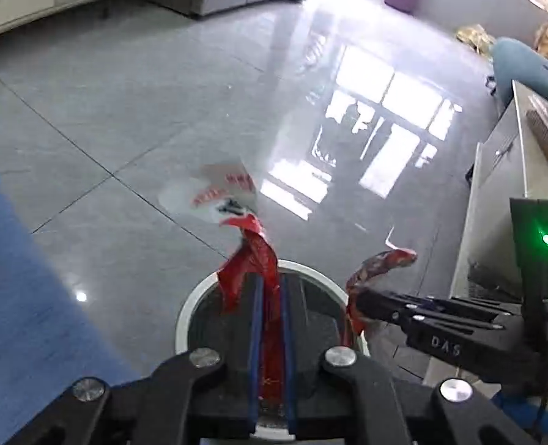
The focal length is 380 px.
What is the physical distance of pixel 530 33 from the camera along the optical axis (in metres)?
2.611

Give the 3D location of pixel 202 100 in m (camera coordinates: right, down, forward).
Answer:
(-0.244, -0.412, 1.215)

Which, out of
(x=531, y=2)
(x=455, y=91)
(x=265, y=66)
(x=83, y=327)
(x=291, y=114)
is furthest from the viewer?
(x=531, y=2)

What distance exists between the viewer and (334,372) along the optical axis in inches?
3.08

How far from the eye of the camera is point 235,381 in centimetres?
8.0

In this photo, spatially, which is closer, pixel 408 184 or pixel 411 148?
pixel 408 184

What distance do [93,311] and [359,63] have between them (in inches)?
66.64

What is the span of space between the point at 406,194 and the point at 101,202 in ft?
2.948

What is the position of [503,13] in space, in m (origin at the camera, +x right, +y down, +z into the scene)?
(2.186, -1.913, 2.650)

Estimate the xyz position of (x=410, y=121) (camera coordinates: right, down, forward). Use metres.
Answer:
(0.586, -0.422, 1.496)

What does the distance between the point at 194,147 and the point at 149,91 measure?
0.328 meters

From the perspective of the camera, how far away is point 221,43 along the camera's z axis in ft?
5.101

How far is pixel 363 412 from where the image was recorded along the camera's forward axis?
0.066 m

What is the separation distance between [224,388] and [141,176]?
927 mm

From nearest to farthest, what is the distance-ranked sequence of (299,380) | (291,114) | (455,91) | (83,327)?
(299,380) → (83,327) → (291,114) → (455,91)

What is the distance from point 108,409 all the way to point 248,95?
133.5 cm

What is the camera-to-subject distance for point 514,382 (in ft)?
0.495

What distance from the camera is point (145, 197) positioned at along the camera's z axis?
0.893 meters

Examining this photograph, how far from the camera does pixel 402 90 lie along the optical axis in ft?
5.563

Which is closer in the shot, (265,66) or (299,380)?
(299,380)

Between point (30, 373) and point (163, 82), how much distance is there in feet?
4.078

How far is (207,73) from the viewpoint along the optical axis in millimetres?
1341

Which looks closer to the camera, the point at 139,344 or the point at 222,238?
the point at 139,344
